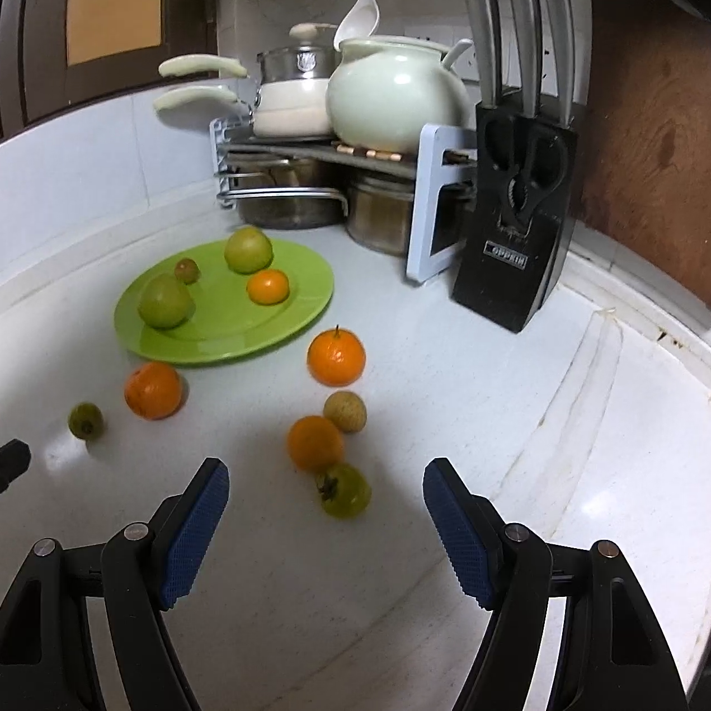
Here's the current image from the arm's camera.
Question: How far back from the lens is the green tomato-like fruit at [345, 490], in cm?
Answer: Depth: 16.5 cm.

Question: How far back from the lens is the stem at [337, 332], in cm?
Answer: Depth: 23.1 cm.

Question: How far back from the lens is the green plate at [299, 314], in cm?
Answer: Depth: 28.1 cm.

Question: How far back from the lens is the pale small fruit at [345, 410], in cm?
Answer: Depth: 20.6 cm.

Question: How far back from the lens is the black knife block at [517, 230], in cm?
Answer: Depth: 24.9 cm.

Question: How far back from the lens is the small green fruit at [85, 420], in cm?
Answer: Depth: 19.5 cm.

